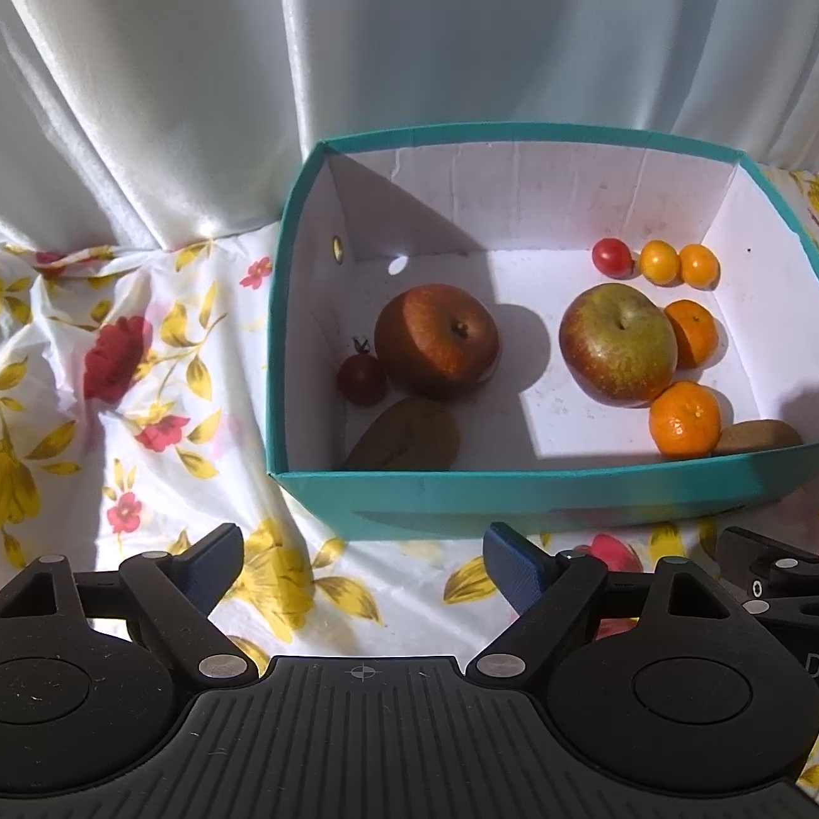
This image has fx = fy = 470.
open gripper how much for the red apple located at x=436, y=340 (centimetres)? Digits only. 6.5
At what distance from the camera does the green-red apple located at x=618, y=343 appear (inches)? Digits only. 8.3
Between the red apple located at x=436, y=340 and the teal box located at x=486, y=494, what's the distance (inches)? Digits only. 3.8
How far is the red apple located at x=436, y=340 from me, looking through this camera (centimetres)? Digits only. 22.9
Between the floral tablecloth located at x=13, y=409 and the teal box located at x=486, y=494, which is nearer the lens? teal box
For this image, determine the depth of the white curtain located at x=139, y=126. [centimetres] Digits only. 25.0
